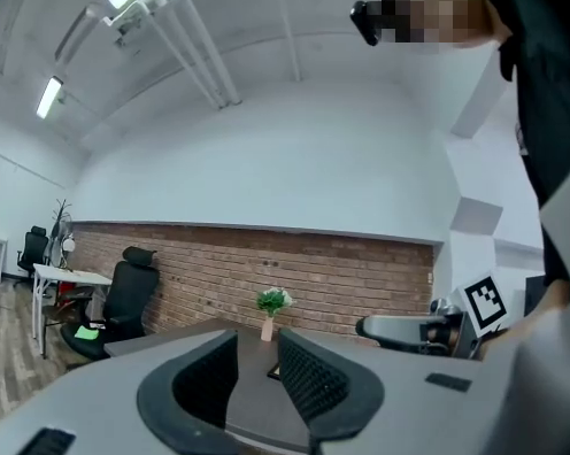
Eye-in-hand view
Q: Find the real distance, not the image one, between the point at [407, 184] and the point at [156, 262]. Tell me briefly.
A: Somewhere around 210.5 cm.
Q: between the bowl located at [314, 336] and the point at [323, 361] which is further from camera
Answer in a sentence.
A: I don't see a bowl.
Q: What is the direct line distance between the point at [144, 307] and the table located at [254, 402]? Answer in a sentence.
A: It comes to 121.1 cm.
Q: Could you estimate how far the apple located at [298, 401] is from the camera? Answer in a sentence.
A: I don't see an apple.
